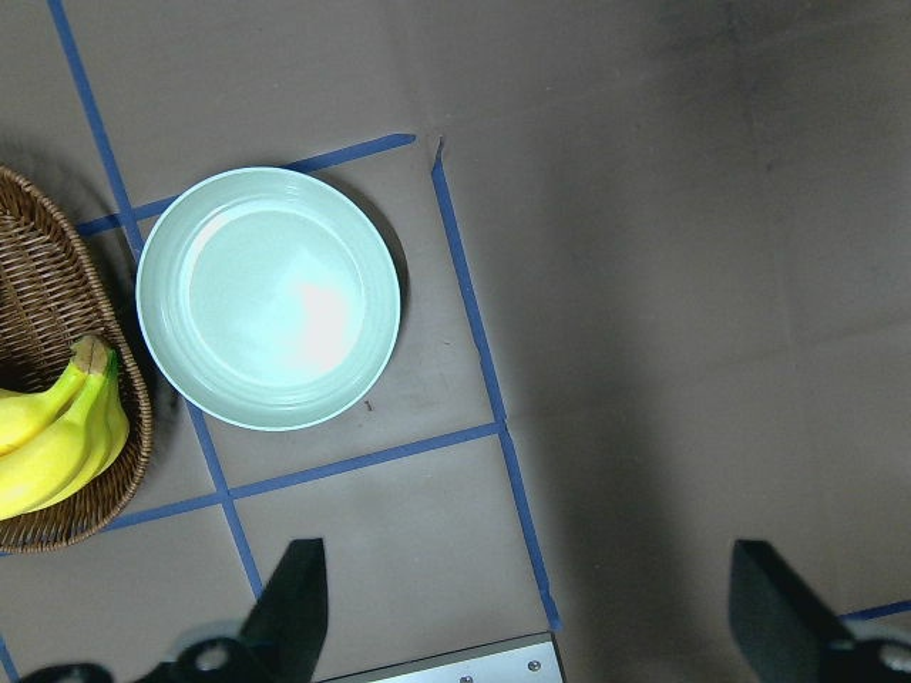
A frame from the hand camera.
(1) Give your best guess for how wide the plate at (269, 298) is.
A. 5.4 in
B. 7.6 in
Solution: B
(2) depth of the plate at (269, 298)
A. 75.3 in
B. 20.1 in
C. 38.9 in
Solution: B
